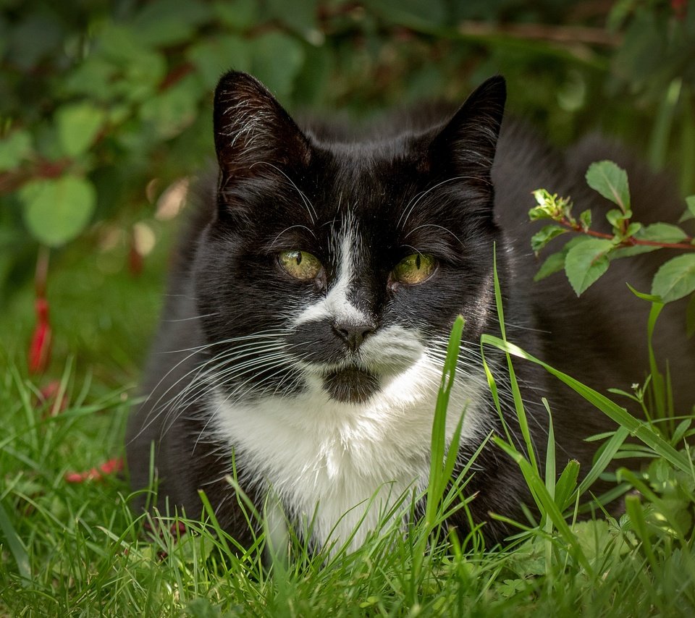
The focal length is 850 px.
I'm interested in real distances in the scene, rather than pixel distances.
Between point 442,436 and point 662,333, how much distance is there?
830mm

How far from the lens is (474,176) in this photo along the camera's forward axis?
1536 millimetres

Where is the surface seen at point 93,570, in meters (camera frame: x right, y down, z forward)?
(-0.45, 0.46, 1.50)

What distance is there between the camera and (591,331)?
175cm

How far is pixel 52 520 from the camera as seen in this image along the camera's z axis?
5.48 ft

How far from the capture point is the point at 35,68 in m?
2.60

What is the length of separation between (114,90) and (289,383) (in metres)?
1.31

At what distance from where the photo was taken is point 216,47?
242cm

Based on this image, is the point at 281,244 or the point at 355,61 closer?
the point at 281,244

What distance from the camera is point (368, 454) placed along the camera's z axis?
1.50 m

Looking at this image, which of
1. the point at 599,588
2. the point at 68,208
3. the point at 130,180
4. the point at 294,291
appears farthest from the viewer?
the point at 130,180

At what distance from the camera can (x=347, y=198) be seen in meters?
1.48

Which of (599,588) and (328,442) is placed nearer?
(599,588)

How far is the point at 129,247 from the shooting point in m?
3.80

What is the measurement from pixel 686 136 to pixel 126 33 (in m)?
1.74

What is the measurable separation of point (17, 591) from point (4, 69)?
175cm

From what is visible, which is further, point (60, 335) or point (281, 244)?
point (60, 335)

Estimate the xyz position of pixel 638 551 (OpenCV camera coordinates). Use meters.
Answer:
(0.45, 0.37, 1.31)

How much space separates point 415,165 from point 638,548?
0.73m

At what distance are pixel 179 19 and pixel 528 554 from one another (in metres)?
1.82

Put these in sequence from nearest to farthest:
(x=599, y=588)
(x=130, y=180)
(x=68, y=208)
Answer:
(x=599, y=588) < (x=68, y=208) < (x=130, y=180)

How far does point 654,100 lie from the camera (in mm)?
2518

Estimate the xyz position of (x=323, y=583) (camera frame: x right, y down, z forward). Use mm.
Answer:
(-35, 414, 1283)
